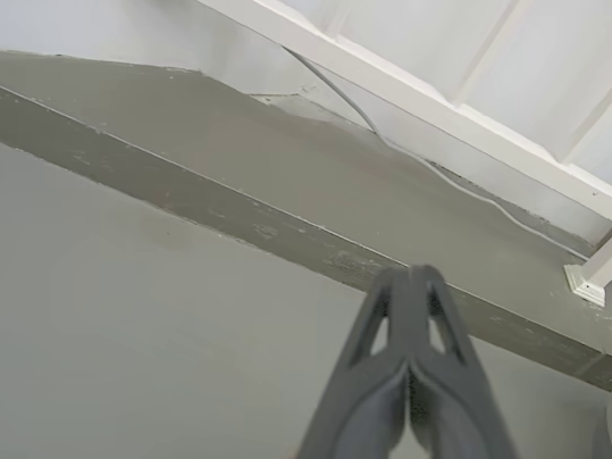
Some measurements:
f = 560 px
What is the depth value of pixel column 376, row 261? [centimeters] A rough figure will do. about 75 cm
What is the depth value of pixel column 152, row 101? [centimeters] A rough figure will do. about 79 cm
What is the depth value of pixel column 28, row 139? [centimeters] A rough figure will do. about 71 cm
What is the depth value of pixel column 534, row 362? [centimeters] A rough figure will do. about 82 cm
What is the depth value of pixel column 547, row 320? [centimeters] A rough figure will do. about 80 cm
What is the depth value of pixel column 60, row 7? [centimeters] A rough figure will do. about 72 cm
